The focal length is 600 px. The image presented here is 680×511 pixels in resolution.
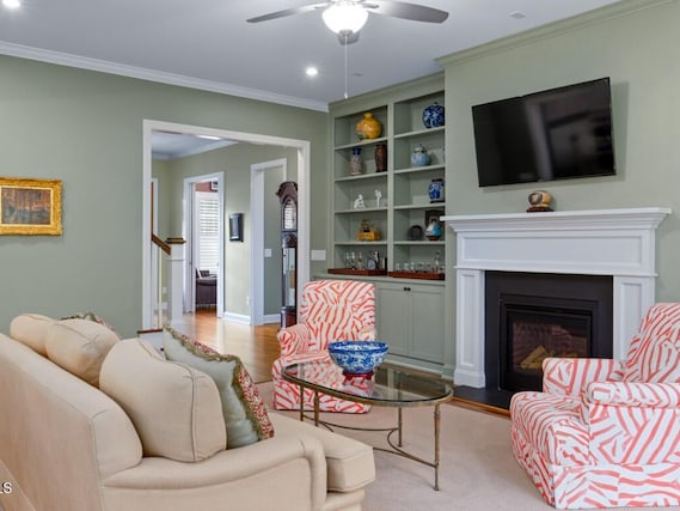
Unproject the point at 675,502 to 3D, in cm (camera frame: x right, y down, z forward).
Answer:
(150, 110, 264)

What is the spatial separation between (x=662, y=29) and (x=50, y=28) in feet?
13.7

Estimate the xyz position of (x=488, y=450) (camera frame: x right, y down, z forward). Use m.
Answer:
(0.85, 1.12, 3.43)

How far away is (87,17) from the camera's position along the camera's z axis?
13.6 feet

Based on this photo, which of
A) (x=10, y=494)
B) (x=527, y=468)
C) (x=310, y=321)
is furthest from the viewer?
(x=310, y=321)

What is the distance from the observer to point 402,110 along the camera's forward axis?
5.99 meters

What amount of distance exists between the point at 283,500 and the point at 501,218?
3178 millimetres

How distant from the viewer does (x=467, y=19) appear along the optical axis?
4.16 meters

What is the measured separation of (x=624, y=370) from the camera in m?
3.11

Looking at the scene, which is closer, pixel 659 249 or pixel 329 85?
pixel 659 249

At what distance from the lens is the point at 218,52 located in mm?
4860

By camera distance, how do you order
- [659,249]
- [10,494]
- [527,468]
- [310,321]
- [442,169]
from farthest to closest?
[442,169]
[310,321]
[659,249]
[527,468]
[10,494]

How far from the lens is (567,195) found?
4291mm

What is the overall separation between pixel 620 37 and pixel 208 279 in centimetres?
803

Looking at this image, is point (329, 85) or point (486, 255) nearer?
point (486, 255)

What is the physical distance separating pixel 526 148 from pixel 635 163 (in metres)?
0.80

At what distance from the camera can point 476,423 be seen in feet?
13.0

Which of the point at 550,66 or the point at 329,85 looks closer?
the point at 550,66

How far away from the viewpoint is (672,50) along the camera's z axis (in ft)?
12.2

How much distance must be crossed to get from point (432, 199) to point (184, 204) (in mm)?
5813

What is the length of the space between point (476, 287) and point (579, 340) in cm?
91

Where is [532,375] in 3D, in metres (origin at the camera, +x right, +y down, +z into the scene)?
(1.48, 0.92, 4.59)

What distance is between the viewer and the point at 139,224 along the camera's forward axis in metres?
5.37
